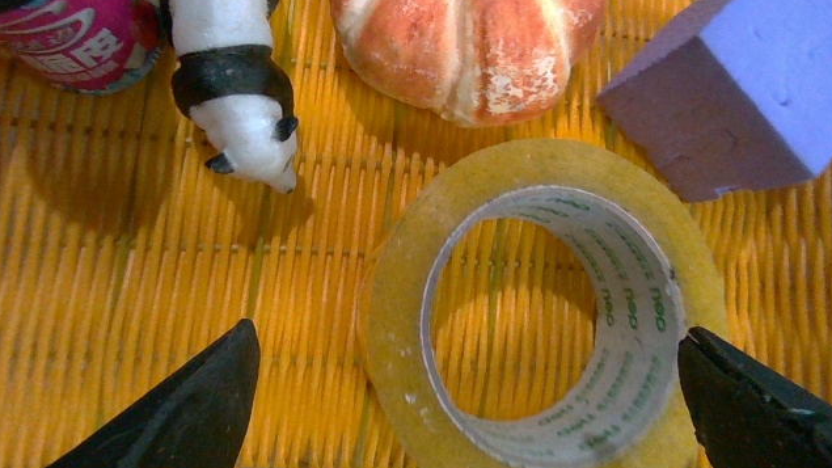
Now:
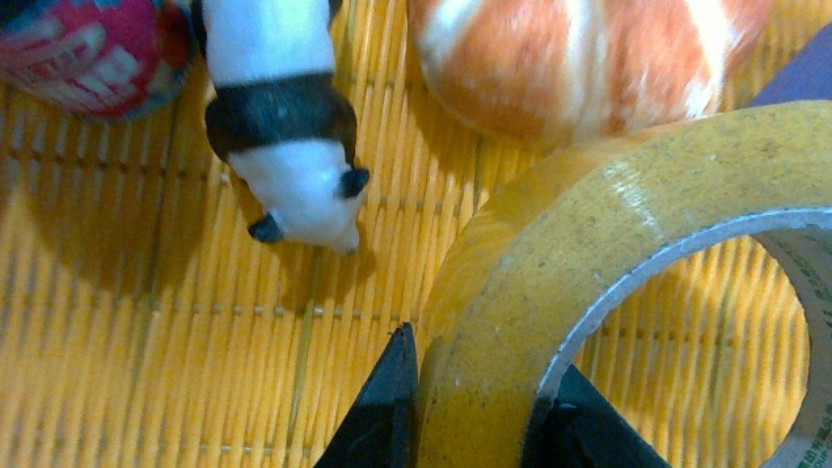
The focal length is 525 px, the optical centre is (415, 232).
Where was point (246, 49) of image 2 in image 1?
[201, 25]
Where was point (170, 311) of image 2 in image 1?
[144, 248]
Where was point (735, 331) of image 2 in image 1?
hidden
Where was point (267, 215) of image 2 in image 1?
[220, 154]
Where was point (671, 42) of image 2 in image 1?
[519, 18]
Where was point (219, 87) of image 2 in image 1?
[181, 55]
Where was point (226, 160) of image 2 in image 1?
[187, 115]
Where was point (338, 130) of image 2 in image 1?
[275, 90]
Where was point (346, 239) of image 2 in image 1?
[284, 177]
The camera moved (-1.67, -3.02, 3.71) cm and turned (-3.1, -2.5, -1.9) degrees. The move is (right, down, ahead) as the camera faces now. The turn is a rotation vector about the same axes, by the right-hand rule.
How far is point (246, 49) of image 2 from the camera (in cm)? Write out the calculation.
Match in image 1: (201, 25)
Lens distortion: small
Without the rotation = (201, 25) rotated by (3.1, 2.5, 1.9) degrees = (230, -12)
Parallax in y = -12 - 49 = -61 px
Pixels from centre = -12 - 232 = -244 px
Depth = (focal length × move down - pixels from centre × move ahead) / parallax = (525 × (-3.02) - (-244) × 3.71) / (-61) = (-1585.5 - (-905.24)) / (-61) = -680.26 / (-61) = 11.2 cm
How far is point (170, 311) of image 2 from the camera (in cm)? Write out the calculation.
Match in image 1: (144, 248)
Lens distortion: small
Without the rotation = (144, 248) rotated by (3.1, 2.5, 1.9) degrees = (172, 211)
Parallax in y = 211 - 311 = -100 px
Pixels from centre = 211 - 232 = -21 px
Depth = (focal length × move down - pixels from centre × move ahead) / parallax = (525 × (-3.02) - (-21) × 3.71) / (-100) = (-1585.5 - (-77.91)) / (-100) = -1507.59 / (-100) = 15.1 cm
